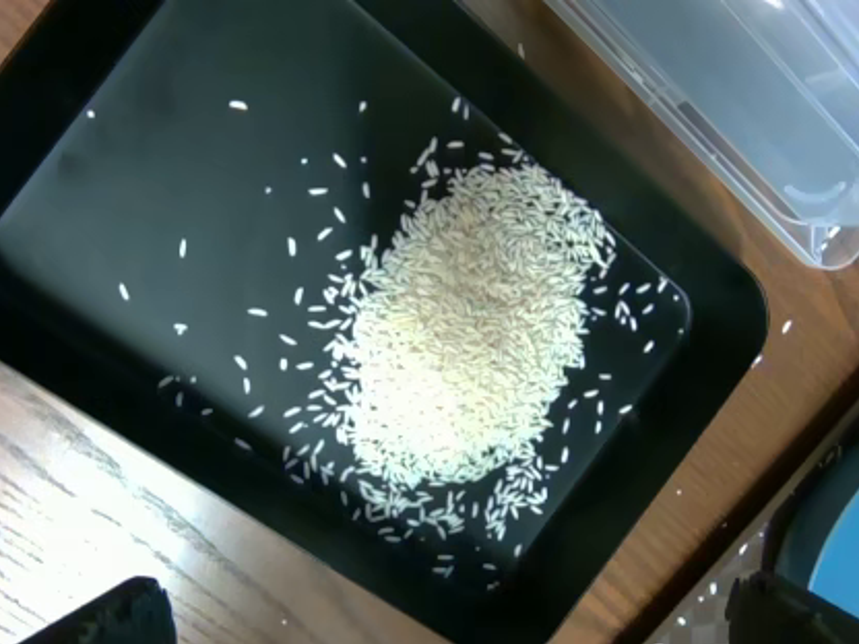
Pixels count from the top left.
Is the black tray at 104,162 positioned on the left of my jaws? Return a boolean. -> True
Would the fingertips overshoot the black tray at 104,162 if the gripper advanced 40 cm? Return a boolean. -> True
